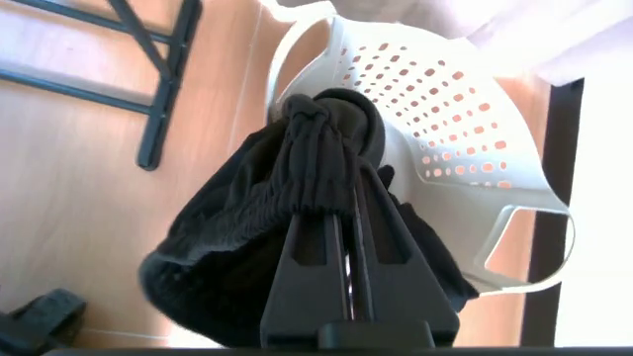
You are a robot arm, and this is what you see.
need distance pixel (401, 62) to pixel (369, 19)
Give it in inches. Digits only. 9.7
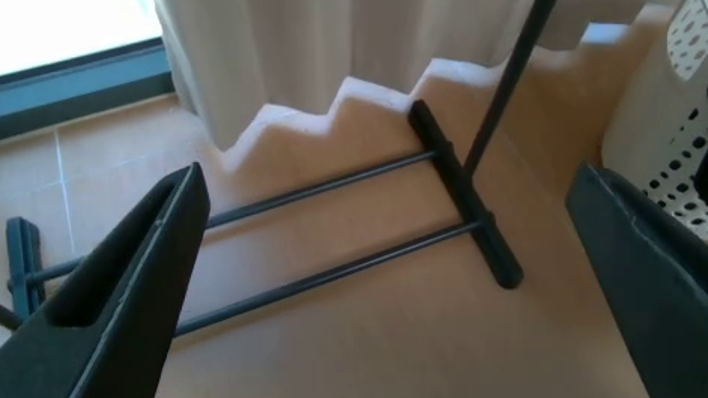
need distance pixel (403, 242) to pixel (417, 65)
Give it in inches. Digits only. 13.6
